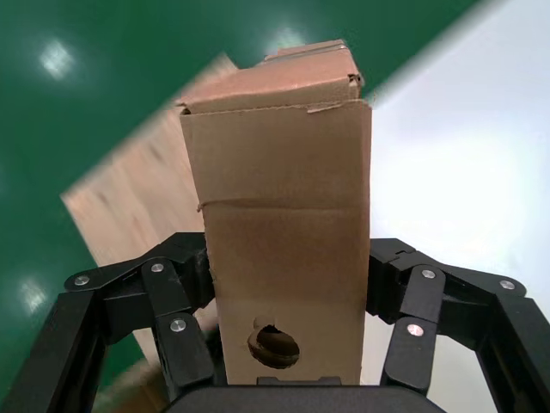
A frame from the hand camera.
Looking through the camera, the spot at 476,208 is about fifty-one centimetres away.
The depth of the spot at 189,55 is fifty-six centimetres.
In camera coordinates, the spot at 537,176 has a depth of forty-nine centimetres.
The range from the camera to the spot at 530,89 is forty-eight centimetres.
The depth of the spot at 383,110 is fifty-two centimetres.
